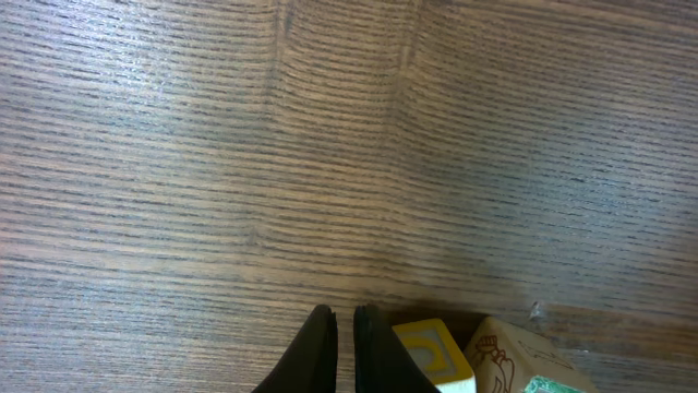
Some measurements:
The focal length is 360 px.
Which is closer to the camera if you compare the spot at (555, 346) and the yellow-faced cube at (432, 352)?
yellow-faced cube at (432, 352)

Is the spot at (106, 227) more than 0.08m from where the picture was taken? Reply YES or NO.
YES

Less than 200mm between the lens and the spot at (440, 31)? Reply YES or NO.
YES

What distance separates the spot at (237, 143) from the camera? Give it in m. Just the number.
0.11

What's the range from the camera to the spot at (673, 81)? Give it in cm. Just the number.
11

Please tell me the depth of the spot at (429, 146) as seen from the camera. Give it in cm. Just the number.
11

